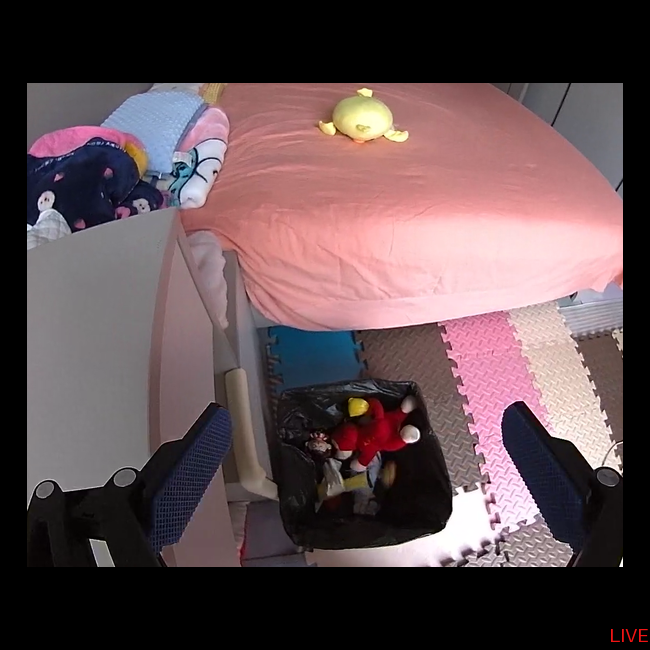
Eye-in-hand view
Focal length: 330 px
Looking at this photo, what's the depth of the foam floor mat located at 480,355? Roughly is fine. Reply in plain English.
From where the picture was taken, the foam floor mat located at 480,355 is about 39 inches away.
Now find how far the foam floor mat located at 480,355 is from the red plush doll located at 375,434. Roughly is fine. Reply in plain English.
The 3D distance between the red plush doll located at 375,434 and the foam floor mat located at 480,355 comes to 20 inches.
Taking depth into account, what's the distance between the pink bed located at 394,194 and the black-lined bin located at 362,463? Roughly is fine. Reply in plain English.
A straight line from the pink bed located at 394,194 to the black-lined bin located at 362,463 would be 26 inches long.
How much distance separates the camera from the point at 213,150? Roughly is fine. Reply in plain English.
Seen from the camera, the point at 213,150 lies at a depth of 28 inches.
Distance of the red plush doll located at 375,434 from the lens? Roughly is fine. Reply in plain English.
The red plush doll located at 375,434 appears at a camera distance of 28 inches.
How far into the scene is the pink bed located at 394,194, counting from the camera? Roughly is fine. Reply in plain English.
Along the camera's viewing axis, the pink bed located at 394,194 is 29 inches out.
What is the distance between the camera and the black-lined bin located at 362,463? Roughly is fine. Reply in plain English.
The black-lined bin located at 362,463 appears at a camera distance of 30 inches.
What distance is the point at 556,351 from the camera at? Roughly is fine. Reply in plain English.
From the lens, the point at 556,351 is about 40 inches away.
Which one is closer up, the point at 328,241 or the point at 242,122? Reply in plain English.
Of the point at 328,241 and the point at 242,122, the shallower in depth is the point at 328,241.
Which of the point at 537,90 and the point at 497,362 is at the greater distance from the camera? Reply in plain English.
Depth comparison of the point at 537,90 and the point at 497,362: the farther is the point at 537,90.
